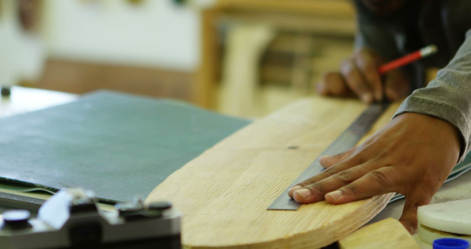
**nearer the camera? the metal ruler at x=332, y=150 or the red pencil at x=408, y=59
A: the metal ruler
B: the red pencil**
A

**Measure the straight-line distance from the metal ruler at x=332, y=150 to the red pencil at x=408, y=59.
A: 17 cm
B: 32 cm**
B

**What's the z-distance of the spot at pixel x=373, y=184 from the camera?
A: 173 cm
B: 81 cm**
B

